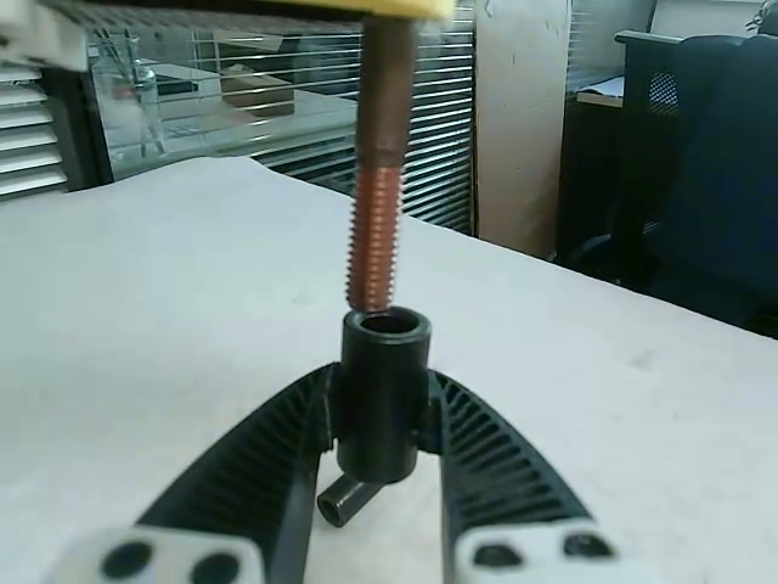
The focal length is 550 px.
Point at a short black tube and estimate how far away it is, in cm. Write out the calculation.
Pixel: (339, 499)
Opposite edges: (334, 482), (360, 509)
Size in the image = √((360 − 334)² + (509 − 482)²) = 37 px
True size ≈ 1.9 cm
Depth = focal length × true size / size in the image = 550 × 1.9 / 37 = 28.2 cm
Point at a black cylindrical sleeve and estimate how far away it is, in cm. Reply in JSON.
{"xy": [383, 378], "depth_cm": 12.5}
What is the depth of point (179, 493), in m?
0.090
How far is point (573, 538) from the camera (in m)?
0.081
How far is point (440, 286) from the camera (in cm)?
48.6
